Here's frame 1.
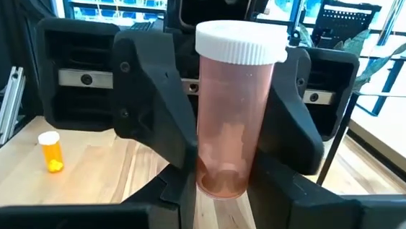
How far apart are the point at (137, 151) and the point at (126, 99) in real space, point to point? Approx. 32.4 cm
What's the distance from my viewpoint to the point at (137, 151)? Approx. 42.6 cm
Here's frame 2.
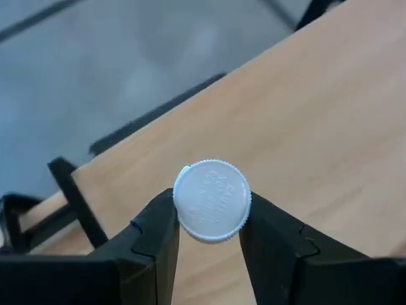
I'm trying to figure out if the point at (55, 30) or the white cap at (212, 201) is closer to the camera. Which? The white cap at (212, 201)
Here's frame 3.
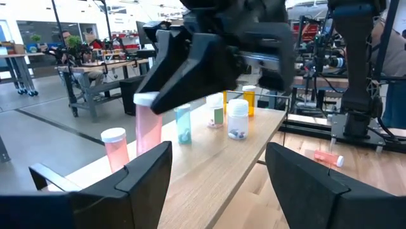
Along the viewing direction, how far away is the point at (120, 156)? Approx. 24.5 cm
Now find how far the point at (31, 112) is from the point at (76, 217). Approx. 486.0 cm
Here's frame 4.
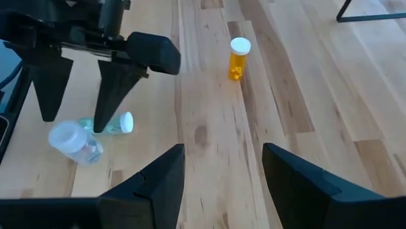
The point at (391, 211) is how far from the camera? Approx. 4.0 cm
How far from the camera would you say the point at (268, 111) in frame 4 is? Approx. 30.1 cm
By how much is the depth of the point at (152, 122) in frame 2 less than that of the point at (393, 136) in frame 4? 4.6 cm
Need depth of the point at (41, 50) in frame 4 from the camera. Approx. 20.0 cm
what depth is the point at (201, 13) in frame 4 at Approx. 40.7 cm
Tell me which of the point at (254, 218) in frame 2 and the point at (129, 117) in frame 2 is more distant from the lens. The point at (129, 117) in frame 2
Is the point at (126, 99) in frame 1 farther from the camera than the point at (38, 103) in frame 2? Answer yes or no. No
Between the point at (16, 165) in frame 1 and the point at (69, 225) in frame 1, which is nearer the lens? The point at (69, 225) in frame 1
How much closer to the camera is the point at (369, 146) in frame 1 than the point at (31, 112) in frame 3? 322.2 cm
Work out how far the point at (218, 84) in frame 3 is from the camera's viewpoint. Approx. 20.0 cm
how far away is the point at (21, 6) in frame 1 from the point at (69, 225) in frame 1 Approx. 52.7 cm
